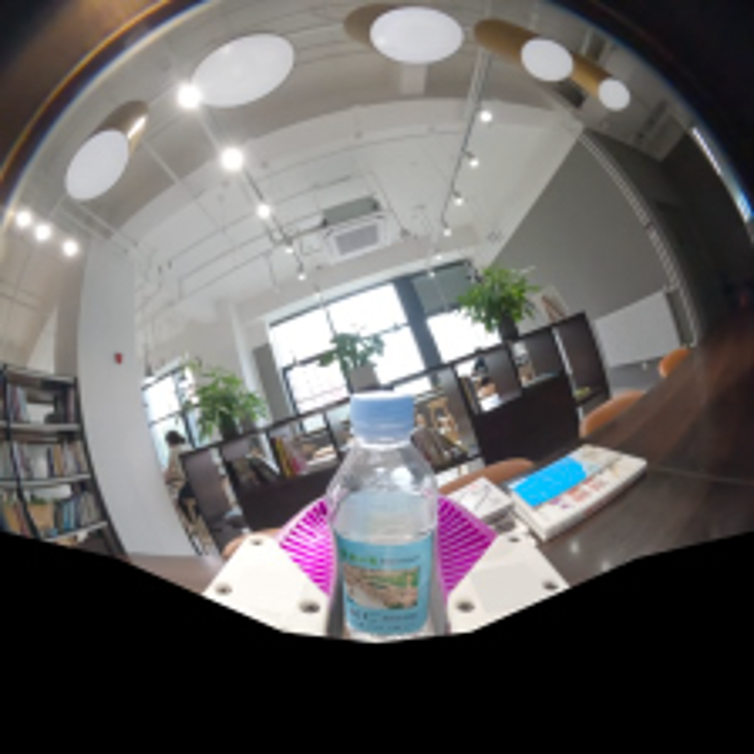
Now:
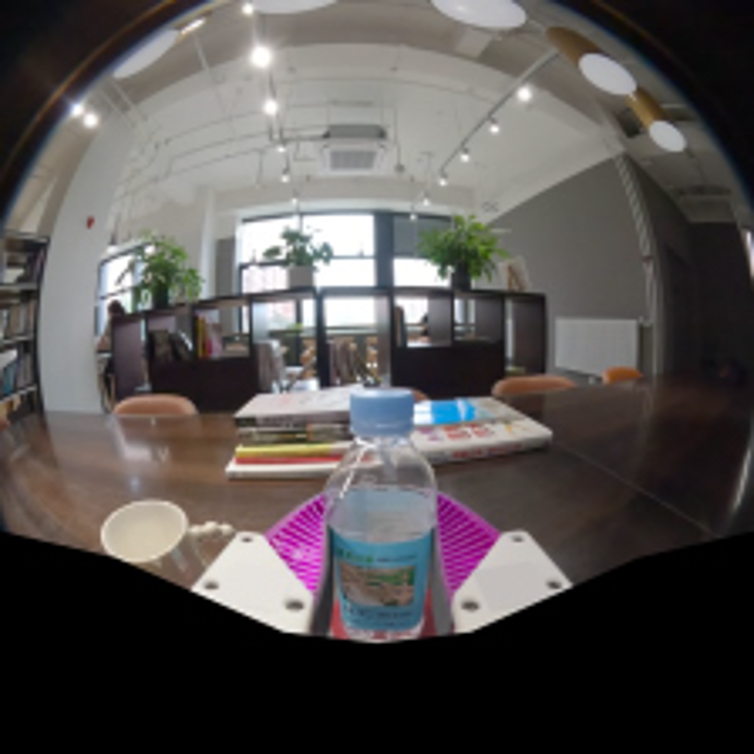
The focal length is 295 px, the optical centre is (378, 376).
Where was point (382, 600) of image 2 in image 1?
moved
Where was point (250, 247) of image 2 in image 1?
[287, 349]
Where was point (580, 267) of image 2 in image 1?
[597, 262]
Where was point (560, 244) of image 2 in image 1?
[571, 247]
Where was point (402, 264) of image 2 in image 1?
[437, 322]
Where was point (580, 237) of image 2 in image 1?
[585, 232]
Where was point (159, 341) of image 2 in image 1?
[240, 469]
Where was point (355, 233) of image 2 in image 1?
[383, 308]
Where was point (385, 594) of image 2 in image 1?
moved
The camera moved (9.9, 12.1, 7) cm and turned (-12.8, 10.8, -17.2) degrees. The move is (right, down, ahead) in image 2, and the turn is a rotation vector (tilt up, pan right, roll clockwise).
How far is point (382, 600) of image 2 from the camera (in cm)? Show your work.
Match in image 1: it moved, so can't triangulate
Depth ≈ 13.3 cm
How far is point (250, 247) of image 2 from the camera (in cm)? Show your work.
Match in image 1: (287, 349)
Lens distortion: too large to triangulate
Depth ≈ 552.2 cm
